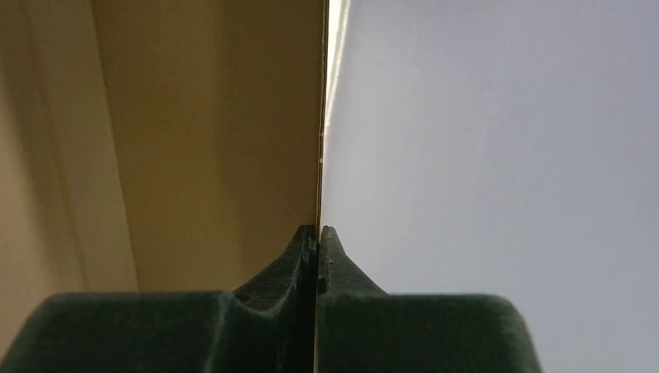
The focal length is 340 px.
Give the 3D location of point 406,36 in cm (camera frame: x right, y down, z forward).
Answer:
(11.2, -22.6, 50.1)

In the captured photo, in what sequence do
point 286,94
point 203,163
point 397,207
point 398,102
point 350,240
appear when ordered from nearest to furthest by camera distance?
1. point 286,94
2. point 203,163
3. point 398,102
4. point 397,207
5. point 350,240

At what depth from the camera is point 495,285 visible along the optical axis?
1.721 feet

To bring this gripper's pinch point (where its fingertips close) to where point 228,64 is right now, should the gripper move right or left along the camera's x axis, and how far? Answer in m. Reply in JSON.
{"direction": "left", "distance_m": 0.043}

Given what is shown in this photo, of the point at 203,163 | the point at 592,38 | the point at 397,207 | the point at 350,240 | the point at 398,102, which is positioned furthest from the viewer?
the point at 350,240

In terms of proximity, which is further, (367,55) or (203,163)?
(367,55)

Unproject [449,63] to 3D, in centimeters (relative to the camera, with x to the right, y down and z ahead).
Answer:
(17.0, -18.0, 48.5)

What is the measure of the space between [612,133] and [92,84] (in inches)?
21.24

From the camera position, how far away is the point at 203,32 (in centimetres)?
15.8

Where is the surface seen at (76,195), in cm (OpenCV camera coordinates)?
(-14.6, 0.4, 19.1)

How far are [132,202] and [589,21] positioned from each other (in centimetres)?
52.6

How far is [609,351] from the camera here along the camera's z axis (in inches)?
18.62

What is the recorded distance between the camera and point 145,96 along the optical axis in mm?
175

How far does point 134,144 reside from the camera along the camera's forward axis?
183 millimetres

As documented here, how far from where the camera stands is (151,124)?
17.7 cm

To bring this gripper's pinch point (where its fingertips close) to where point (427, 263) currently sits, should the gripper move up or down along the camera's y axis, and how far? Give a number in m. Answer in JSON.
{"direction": "down", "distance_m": 0.108}

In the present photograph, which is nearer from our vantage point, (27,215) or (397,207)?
(27,215)

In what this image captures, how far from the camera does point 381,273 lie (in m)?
0.607

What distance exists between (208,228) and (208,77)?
7.8cm

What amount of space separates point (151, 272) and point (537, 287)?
20.37 inches

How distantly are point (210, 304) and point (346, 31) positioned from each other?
569 millimetres

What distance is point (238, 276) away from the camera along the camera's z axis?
18.1 cm

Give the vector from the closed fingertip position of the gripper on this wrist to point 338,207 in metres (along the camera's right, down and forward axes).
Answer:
(0.018, 0.017, 0.465)

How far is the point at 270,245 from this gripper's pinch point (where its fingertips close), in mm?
35

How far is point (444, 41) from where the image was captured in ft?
1.579

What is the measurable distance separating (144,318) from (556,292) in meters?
0.587

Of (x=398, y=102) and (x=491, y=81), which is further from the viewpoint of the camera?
(x=398, y=102)
